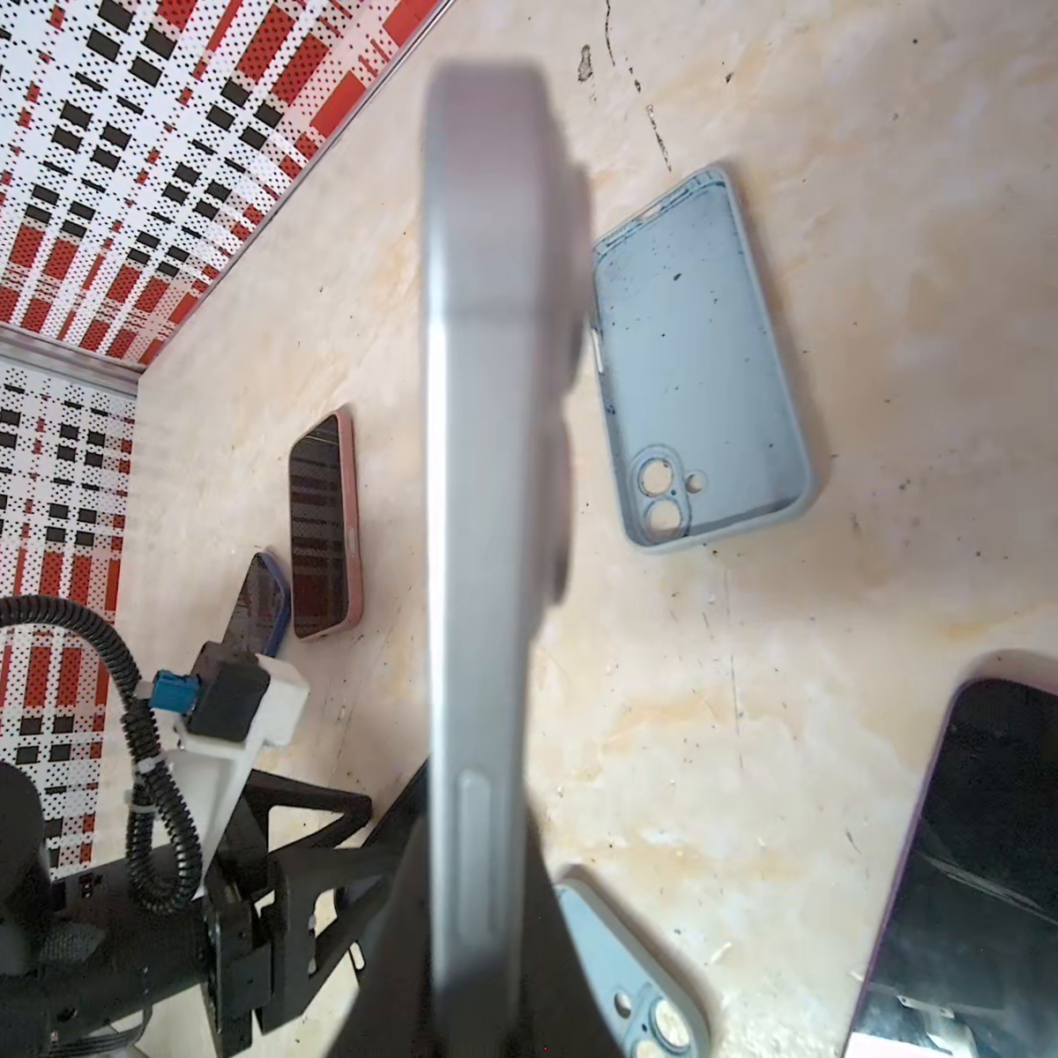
is the light blue case @ (696, 368) over 10 centimetres wide
(yes/no)
Answer:
no
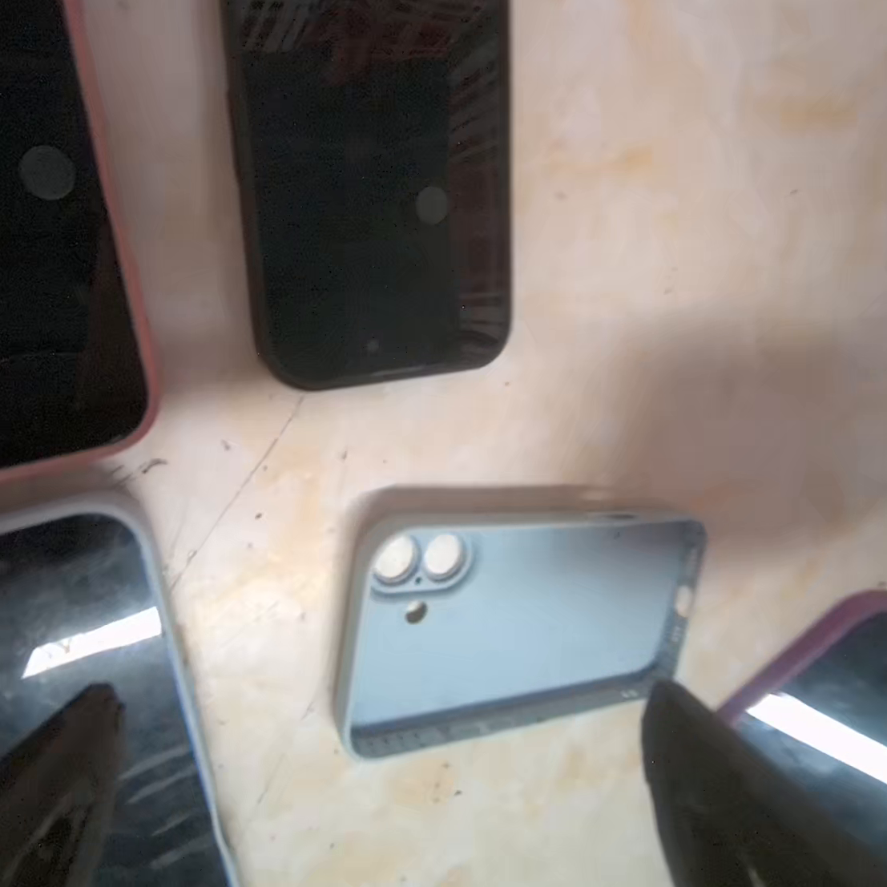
is the case @ (509, 624) over 10 centimetres wide
(yes/no)
Answer:
no
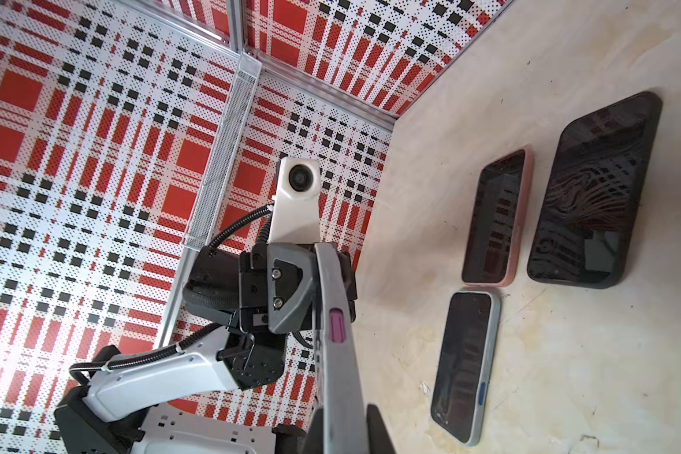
is the larger black slab @ (591, 192) over 10 centimetres wide
(yes/no)
Answer:
no
